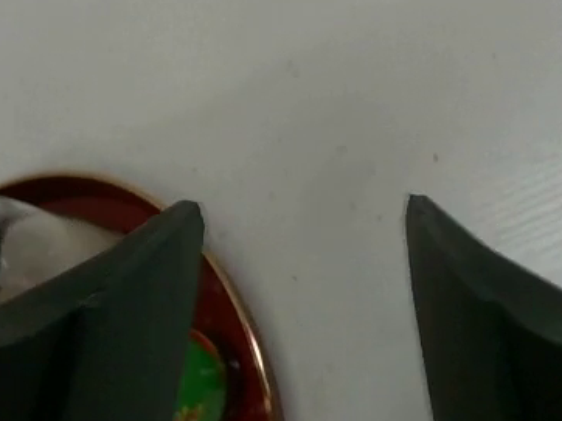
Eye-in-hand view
Query: How far away is the green bottle at pixel (194,392) from the hand's fingertips?
A. 21.3 cm
B. 14.5 cm
C. 9.9 cm
D. 6.8 cm
Result: B
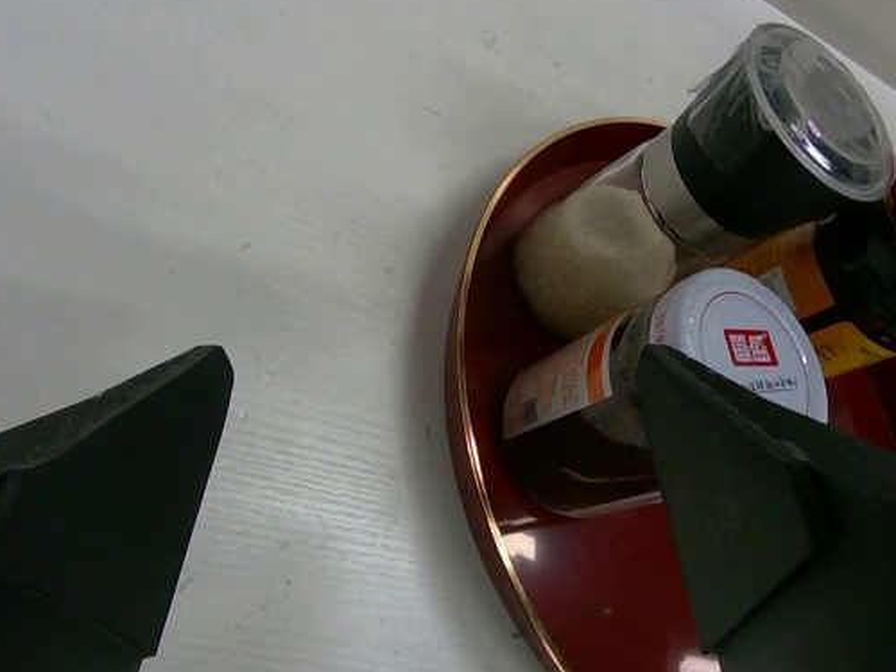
Query: How far away is the grinder at pixel (771,131) from the hand's fingertips?
A. 6.3 cm
B. 11.9 cm
Result: B
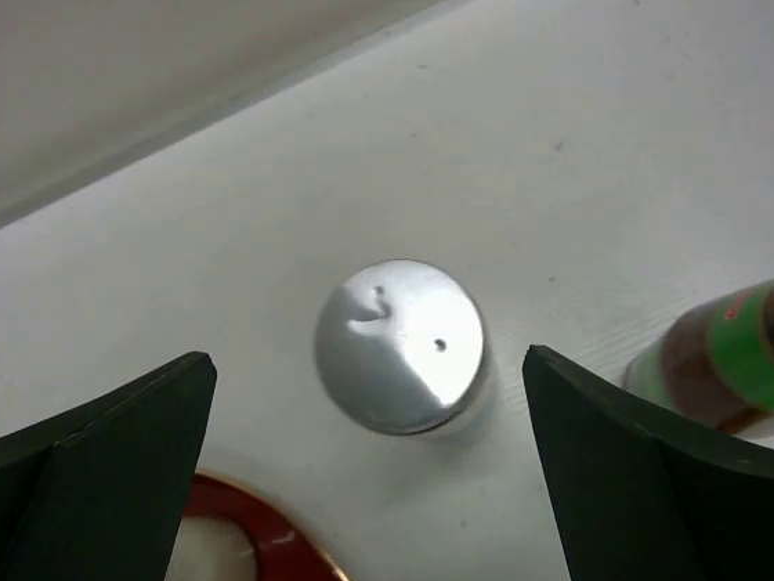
Query: How far away is the shaker at pixel (400,346) from the hand's fingertips?
Result: 2.7 cm
